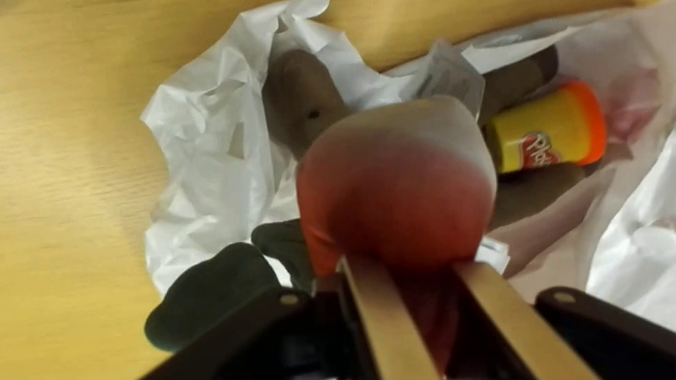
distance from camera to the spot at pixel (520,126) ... 32.7 cm
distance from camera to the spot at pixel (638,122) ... 33.7 cm
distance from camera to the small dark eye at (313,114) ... 30.0 cm
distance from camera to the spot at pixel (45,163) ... 34.8 cm
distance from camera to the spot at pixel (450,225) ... 13.0 cm
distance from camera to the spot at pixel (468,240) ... 13.4 cm
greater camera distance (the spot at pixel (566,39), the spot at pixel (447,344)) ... the spot at pixel (566,39)
